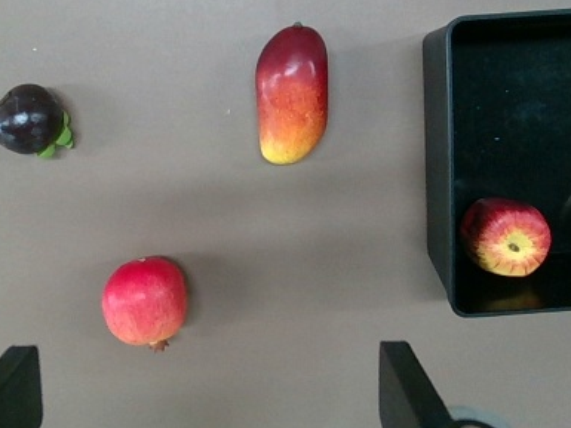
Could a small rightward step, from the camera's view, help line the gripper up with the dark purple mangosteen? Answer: no
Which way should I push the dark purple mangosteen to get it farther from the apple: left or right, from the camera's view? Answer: left
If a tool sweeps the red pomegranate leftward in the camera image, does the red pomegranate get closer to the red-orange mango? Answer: no
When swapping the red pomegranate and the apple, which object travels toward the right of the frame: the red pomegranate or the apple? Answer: the red pomegranate
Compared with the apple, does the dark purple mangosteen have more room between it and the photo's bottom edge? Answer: yes
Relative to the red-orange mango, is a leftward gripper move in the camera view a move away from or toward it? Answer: away from
